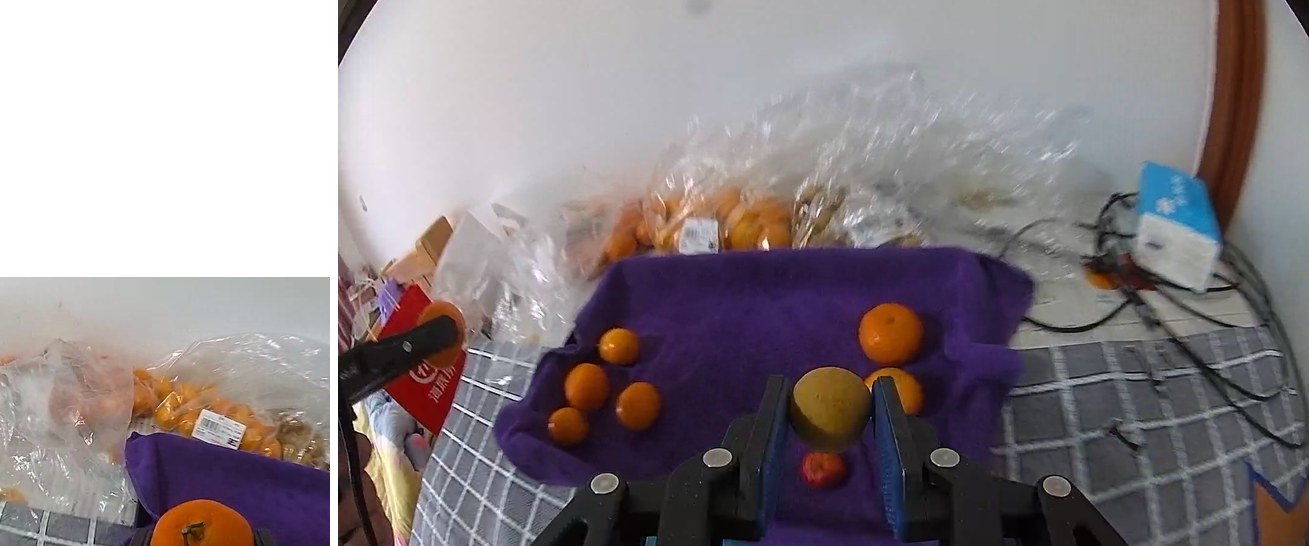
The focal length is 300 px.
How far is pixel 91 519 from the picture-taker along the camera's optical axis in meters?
0.246

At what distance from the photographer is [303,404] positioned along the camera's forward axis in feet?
1.285

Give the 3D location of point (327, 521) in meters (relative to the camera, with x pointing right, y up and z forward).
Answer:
(0.193, -0.126, 0.301)

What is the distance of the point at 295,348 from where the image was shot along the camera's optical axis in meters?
0.344

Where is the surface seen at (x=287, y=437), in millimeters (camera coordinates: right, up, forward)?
(164, -32, 379)

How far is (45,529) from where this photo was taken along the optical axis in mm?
227

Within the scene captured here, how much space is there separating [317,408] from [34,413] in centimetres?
36.0

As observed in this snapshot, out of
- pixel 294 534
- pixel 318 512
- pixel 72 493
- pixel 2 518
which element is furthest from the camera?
pixel 318 512

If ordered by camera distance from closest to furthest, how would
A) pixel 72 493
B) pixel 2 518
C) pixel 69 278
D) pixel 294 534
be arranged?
pixel 2 518 < pixel 72 493 < pixel 294 534 < pixel 69 278

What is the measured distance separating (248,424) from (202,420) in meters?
0.058

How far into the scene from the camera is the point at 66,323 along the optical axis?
0.404 m

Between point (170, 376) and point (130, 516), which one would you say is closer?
point (130, 516)

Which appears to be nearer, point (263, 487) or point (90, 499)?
point (90, 499)

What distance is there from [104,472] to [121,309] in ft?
0.757

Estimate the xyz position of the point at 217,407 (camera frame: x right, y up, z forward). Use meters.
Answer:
(0.065, 0.005, 0.369)

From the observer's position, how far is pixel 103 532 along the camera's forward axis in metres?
0.240

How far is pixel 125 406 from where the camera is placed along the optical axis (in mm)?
313

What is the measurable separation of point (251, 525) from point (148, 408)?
0.186 metres

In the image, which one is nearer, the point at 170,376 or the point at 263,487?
the point at 263,487

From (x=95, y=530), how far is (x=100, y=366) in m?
0.182

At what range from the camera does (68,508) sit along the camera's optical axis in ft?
0.811

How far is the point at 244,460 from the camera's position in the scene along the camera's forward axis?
31.2cm

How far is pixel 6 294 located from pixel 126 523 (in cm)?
36.8
